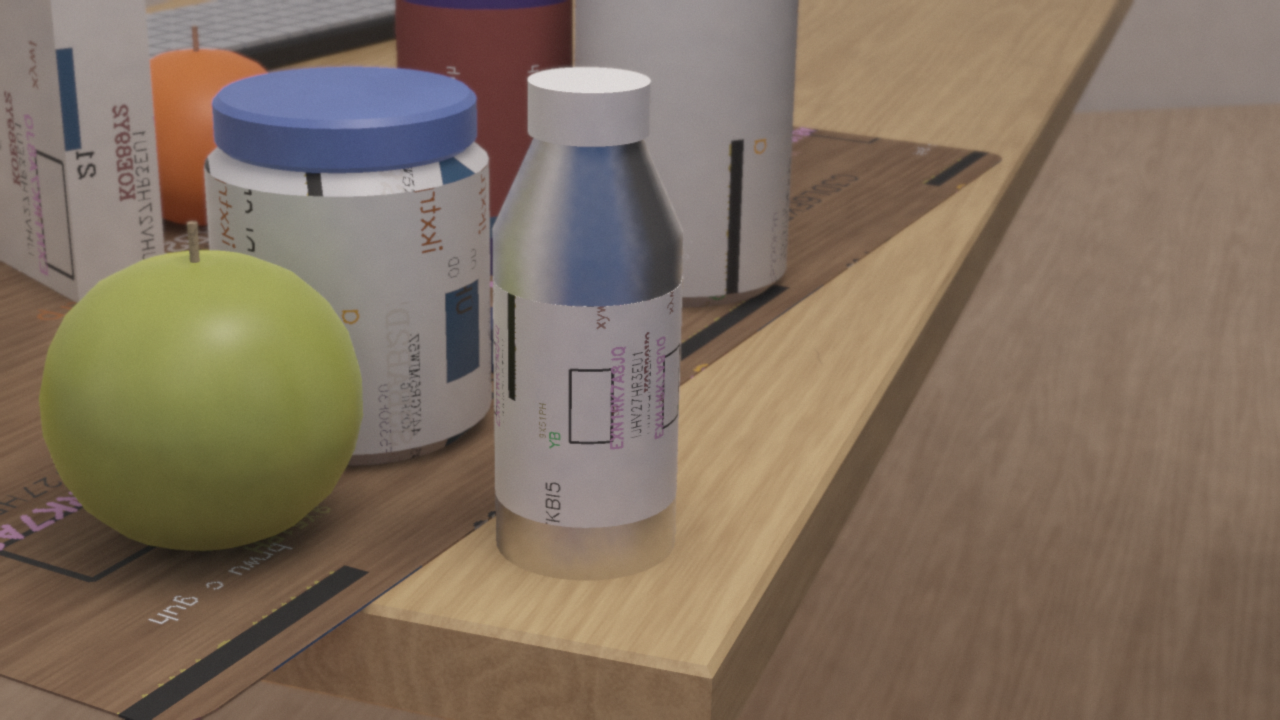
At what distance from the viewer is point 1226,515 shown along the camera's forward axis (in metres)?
2.226

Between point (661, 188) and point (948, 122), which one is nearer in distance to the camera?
point (661, 188)

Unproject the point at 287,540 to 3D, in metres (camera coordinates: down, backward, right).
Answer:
(0.048, -0.486, -0.093)

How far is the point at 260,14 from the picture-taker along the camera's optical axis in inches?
44.61

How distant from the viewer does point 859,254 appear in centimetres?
73.6

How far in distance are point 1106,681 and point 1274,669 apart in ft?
0.597

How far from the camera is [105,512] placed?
0.455m

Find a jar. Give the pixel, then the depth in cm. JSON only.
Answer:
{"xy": [370, 231], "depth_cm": 50.2}

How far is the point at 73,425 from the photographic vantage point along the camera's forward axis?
1.460ft

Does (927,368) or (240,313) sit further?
(927,368)

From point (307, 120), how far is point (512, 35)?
0.189 meters

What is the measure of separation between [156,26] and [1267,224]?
2764 mm

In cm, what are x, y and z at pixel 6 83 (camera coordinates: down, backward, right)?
(-10.0, -66.4, -23.0)

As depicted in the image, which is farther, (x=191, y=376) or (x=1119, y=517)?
(x=1119, y=517)

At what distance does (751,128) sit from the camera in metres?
0.648

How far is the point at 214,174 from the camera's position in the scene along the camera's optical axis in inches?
20.27

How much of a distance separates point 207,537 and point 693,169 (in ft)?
0.833

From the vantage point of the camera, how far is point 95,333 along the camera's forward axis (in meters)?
0.446
